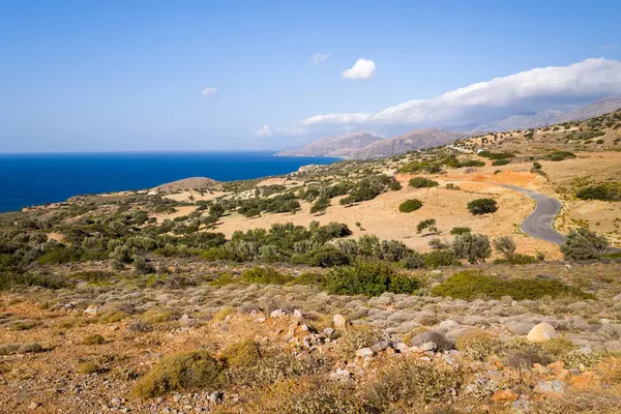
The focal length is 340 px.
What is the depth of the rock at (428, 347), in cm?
675.0
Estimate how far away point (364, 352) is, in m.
6.750
